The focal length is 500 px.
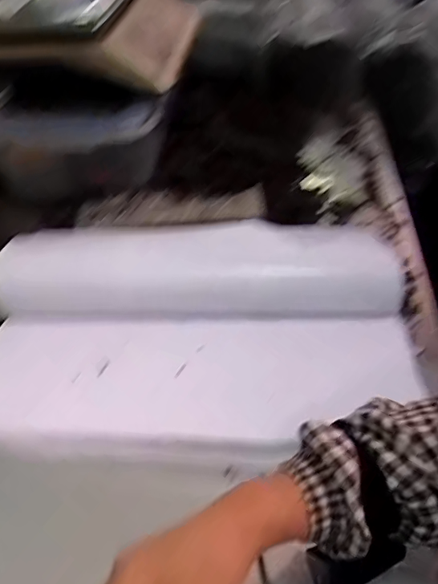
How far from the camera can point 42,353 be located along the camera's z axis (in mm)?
589

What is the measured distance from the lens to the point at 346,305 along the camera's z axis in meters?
0.636

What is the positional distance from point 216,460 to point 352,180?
63.0 cm

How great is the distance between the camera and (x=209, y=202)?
82.8 centimetres

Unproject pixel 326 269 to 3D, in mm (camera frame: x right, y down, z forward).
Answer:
(135, -29, 633)

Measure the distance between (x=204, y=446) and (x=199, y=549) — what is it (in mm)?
204

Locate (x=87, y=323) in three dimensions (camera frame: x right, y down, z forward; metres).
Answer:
(-0.164, 0.039, 0.618)

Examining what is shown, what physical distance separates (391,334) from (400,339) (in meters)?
0.013

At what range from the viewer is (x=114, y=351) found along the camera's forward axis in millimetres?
603

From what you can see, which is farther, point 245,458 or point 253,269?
point 253,269

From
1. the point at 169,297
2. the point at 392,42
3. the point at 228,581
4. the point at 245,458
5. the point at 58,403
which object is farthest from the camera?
the point at 392,42

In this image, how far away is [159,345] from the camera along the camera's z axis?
2.024ft

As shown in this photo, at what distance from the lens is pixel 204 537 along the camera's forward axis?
1.058 feet

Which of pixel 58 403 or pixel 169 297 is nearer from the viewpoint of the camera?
pixel 58 403

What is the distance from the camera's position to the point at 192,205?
30.99 inches

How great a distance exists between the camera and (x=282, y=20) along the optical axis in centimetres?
112.5

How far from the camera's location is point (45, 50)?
0.749 metres

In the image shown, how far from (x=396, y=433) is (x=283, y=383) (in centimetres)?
26.3

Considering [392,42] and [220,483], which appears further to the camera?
[392,42]

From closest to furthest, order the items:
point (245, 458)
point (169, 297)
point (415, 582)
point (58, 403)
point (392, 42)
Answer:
point (415, 582) → point (245, 458) → point (58, 403) → point (169, 297) → point (392, 42)

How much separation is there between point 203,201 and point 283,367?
34.5 cm

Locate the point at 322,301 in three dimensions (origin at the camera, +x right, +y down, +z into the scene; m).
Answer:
(0.132, 0.012, 0.637)

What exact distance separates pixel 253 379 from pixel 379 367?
0.151m
